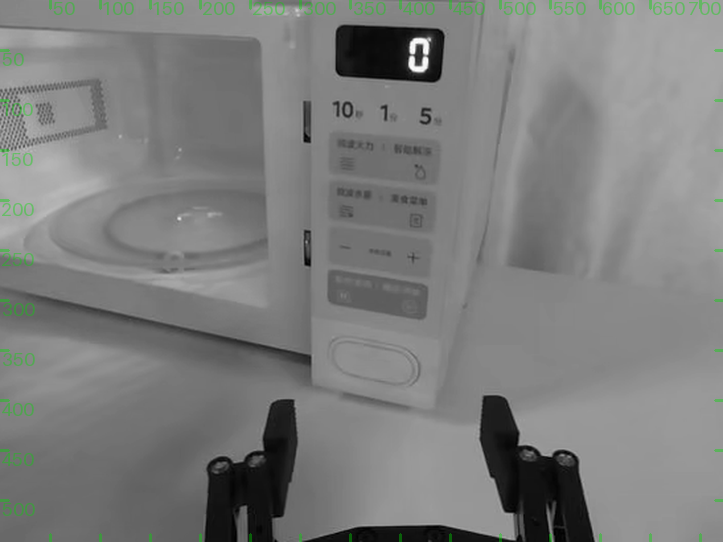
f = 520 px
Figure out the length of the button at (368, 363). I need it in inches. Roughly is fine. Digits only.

2

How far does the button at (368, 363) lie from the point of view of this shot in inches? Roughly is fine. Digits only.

12

